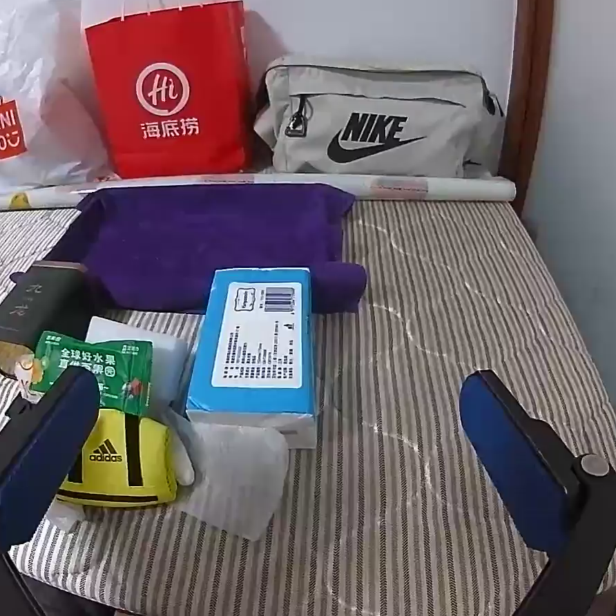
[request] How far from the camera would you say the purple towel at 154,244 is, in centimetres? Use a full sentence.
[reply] The purple towel at 154,244 lies at roughly 53 centimetres from the camera.
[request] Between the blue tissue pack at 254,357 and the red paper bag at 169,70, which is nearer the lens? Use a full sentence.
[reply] Looking at the red paper bag at 169,70 and the blue tissue pack at 254,357, the camera sits closer to the blue tissue pack.
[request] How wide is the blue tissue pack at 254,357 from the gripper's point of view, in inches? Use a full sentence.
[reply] A gripper closing on the blue tissue pack at 254,357 needs an opening of about 4 inches.
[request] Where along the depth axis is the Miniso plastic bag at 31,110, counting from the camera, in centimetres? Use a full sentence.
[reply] In this image, the depth of the Miniso plastic bag at 31,110 is roughly 55 centimetres.
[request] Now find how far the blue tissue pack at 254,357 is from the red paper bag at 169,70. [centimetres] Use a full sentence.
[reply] The straight-line distance between the red paper bag at 169,70 and the blue tissue pack at 254,357 is 46 centimetres.
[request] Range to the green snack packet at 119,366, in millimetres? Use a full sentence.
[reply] The z-distance from the camera to the green snack packet at 119,366 is 297 millimetres.
